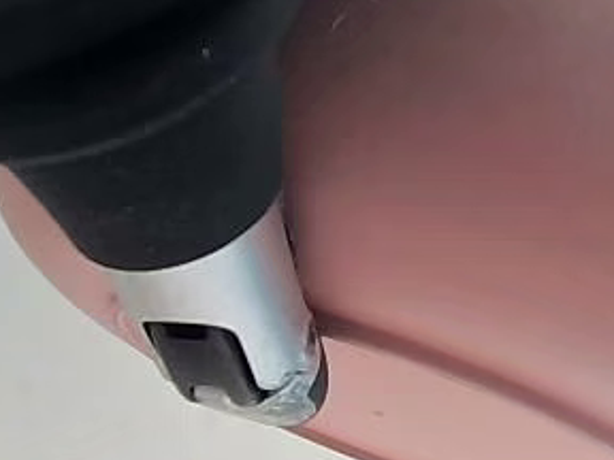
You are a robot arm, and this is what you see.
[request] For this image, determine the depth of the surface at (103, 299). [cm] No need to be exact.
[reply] 13
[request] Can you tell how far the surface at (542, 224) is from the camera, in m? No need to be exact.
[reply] 0.08
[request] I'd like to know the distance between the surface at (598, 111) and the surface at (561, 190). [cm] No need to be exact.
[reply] 1
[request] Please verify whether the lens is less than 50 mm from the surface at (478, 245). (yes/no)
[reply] no
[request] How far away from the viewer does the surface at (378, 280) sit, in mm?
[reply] 85
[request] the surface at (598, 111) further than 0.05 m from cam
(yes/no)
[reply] yes
